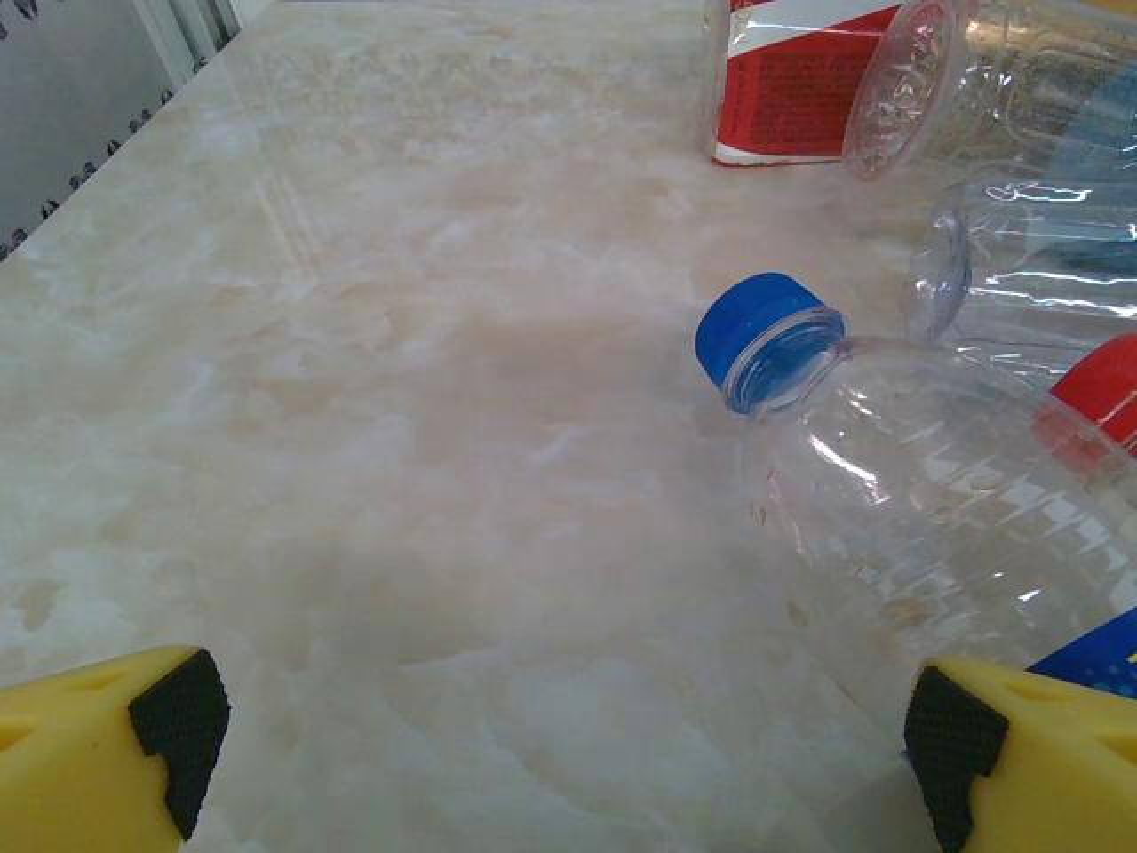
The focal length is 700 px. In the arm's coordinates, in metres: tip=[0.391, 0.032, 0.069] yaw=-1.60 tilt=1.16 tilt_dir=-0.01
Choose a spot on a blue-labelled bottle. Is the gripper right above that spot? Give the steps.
Blue-labelled bottle: pixel (942, 510)
Spot straight below the gripper: (572, 793)
Offset right in the picture ≈ 0.063 m
Offset up in the picture ≈ 0.031 m
Picture right, in the arm's axes = (cos(yaw), sin(yaw)) = (cos(-1.60), sin(-1.60)) = (-0.029, -1.000)
Picture up, in the arm's axes = (-sin(yaw), cos(yaw)) = (1.000, -0.029)
Move = offset right · picture right + offset up · picture up = 0.063 · (-0.029, -1.000) + 0.031 · (1.000, -0.029) = (0.029, -0.064) m
Goal = tip + move = (0.391, 0.032) + (0.029, -0.064) = (0.420, -0.032) m
Distance to move = √(0.029² + (-0.064)²) = 0.070 m
Lined up (within 0.02 m)? 0.070 ≥ 0.02, so no
